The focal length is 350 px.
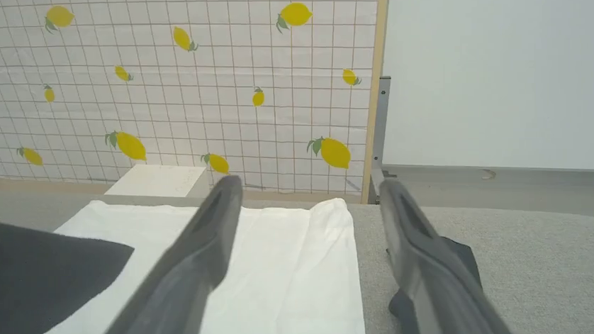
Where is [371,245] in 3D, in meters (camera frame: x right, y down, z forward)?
(0.084, 0.088, 0.393)

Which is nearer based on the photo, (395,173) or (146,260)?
(146,260)

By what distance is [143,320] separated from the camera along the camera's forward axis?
0.062m

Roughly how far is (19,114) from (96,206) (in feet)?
2.633

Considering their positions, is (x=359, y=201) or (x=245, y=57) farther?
(x=359, y=201)

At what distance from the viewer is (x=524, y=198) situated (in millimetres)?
1114

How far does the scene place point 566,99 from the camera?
3.236 ft

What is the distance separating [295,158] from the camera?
38.69 inches

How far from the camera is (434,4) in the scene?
0.907 m

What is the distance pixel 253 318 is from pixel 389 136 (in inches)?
35.11

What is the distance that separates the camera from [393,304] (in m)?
0.311

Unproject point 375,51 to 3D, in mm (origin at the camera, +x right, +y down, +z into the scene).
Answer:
(188, -276, 827)

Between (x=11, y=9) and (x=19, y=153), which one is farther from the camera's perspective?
(x=19, y=153)

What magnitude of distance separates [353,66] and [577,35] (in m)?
0.626

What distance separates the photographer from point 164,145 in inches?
39.87

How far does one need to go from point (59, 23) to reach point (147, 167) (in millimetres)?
440

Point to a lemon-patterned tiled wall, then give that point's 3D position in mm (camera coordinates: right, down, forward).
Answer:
[163, 79], at (-353, -230, 918)

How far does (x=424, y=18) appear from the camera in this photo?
92.6 centimetres
